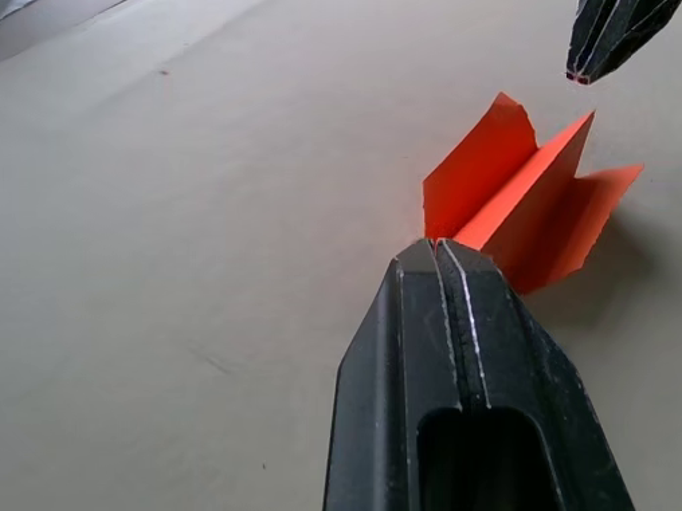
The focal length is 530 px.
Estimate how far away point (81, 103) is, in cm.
22.8
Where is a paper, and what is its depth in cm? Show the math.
Pixel: (506, 196)
Opposite edges: (459, 143), (600, 231)
Span in pixels = √((600 − 459)² + (231 − 143)²) = 166 px
Real span ≈ 6.1 cm
Depth = focal length × real span ÷ span in pixels = 530 × 6.1 ÷ 166 = 19.5 cm
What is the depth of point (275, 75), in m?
0.266
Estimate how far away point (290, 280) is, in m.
0.187
